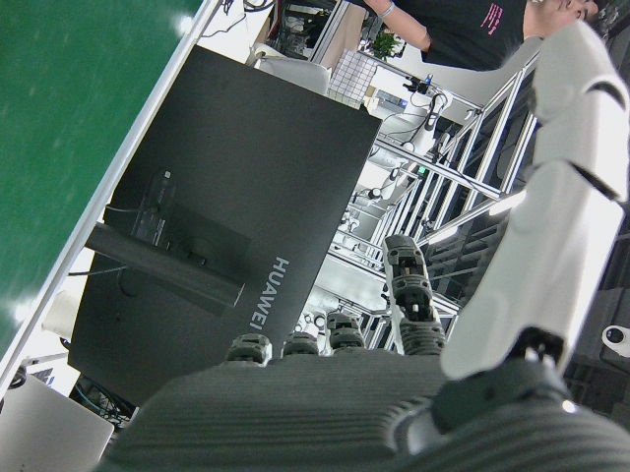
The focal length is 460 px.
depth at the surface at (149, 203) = 64 cm
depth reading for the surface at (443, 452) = 6 cm
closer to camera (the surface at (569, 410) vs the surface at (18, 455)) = the surface at (569, 410)
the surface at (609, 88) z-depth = 8 cm
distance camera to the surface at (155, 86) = 26 cm
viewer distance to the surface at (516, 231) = 8 cm
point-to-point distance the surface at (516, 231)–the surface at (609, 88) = 3 cm
